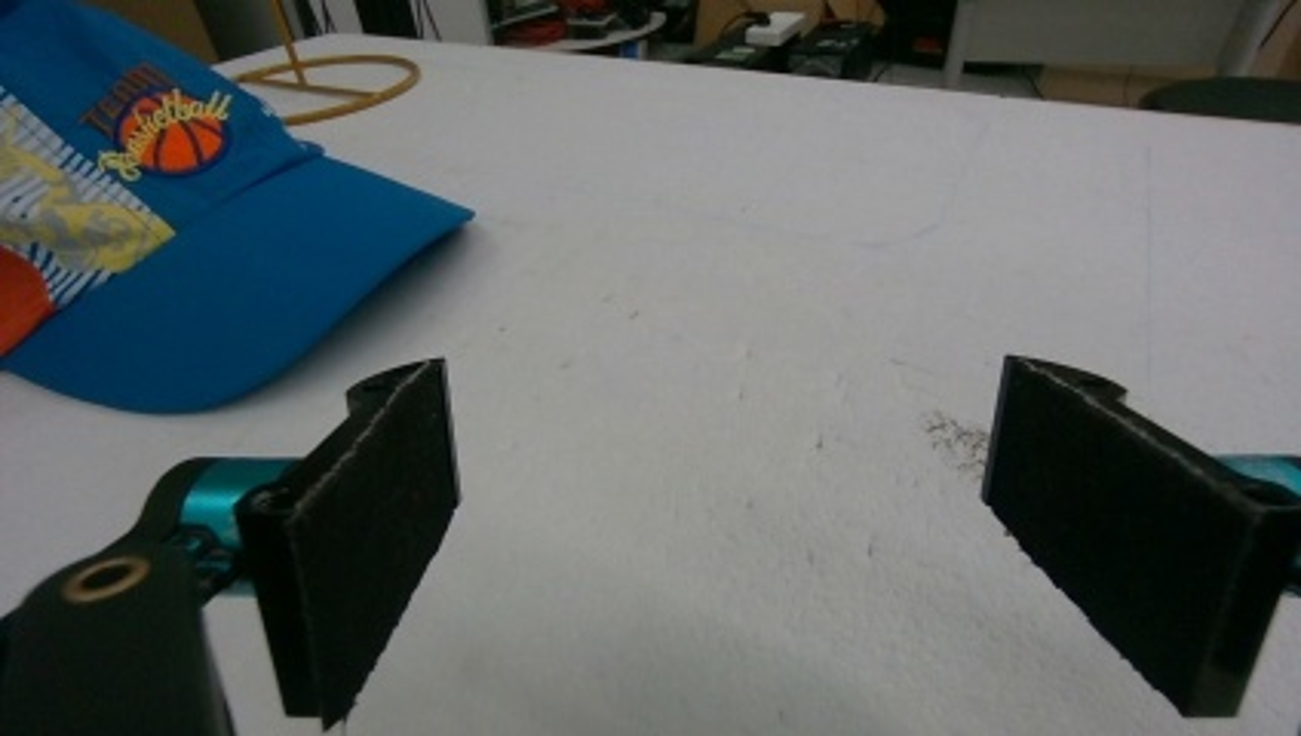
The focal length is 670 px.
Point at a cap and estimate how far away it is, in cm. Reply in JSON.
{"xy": [200, 240], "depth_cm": 21.5}
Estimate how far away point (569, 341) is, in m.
0.21
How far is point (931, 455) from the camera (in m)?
0.17
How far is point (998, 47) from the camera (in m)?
1.55
